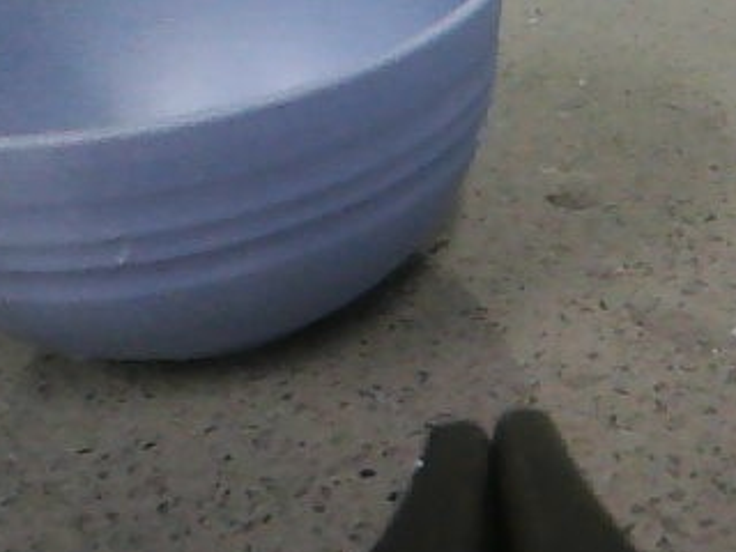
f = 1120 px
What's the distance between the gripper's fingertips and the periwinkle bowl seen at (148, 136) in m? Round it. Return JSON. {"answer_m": 0.09}
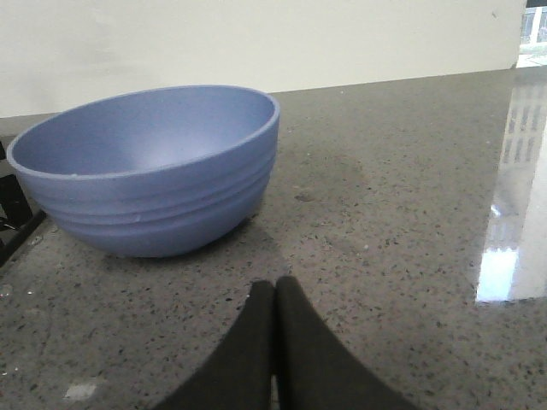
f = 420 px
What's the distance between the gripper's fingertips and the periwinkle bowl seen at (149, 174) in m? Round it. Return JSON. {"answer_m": 0.09}
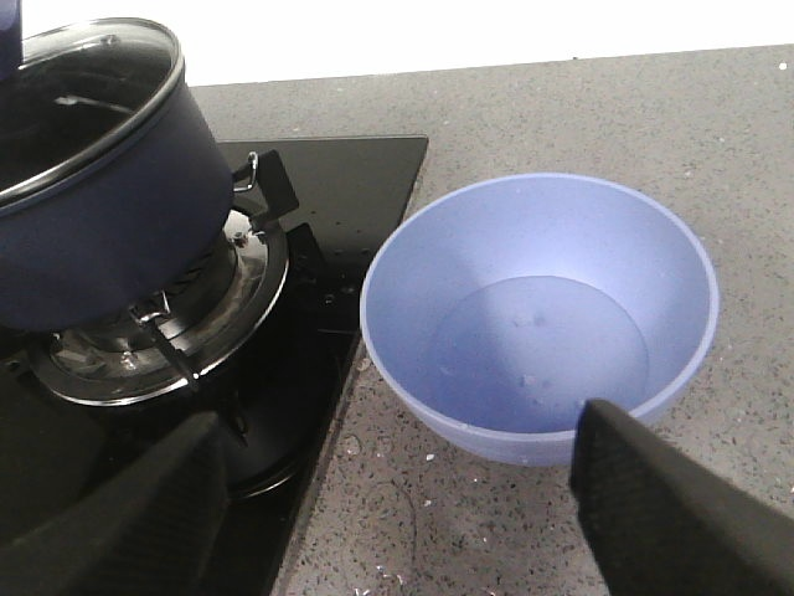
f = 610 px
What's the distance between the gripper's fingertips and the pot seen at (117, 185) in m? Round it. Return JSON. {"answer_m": 0.22}
